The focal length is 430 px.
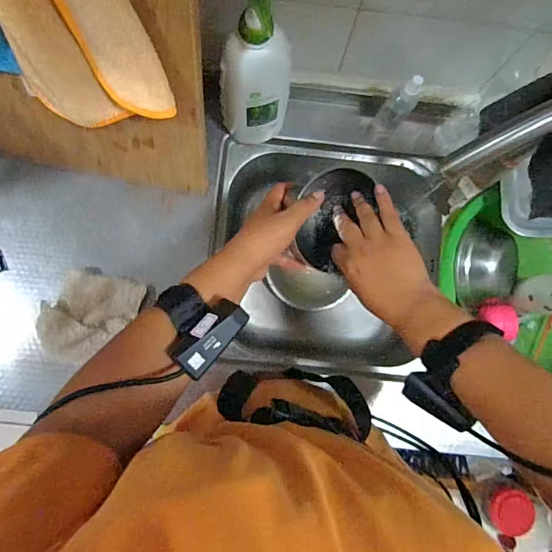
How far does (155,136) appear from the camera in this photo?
1.796 feet

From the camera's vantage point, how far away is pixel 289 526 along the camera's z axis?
0.751 ft

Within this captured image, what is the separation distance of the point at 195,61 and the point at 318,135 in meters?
0.304

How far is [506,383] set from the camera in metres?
0.364

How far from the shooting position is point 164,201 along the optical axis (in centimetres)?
65.3

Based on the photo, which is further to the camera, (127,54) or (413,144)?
(413,144)

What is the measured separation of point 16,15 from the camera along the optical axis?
0.365 m

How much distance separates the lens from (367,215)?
47.9 cm

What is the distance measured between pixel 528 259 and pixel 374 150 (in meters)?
0.398

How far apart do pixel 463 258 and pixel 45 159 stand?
65.9 centimetres

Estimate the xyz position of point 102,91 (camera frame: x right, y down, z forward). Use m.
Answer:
(-0.196, -0.210, 0.469)

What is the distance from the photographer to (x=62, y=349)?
1.968ft

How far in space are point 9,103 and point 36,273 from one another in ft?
0.786

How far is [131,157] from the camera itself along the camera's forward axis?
0.593 metres

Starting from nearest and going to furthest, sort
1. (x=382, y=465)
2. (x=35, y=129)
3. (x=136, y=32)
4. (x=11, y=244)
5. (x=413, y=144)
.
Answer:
(x=382, y=465) → (x=136, y=32) → (x=35, y=129) → (x=11, y=244) → (x=413, y=144)

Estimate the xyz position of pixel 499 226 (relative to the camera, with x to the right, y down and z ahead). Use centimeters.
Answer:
(34.9, -8.0, 67.3)

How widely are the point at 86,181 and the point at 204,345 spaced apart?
0.420 metres

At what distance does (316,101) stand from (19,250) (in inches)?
20.09

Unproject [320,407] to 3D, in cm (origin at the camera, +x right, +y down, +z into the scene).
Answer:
(4.7, 13.8, 46.6)

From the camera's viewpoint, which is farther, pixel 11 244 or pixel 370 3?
pixel 11 244

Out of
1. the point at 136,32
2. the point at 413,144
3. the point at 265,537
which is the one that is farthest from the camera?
the point at 413,144

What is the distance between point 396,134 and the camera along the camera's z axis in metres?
0.694

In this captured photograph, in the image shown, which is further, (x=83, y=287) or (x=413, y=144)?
(x=413, y=144)
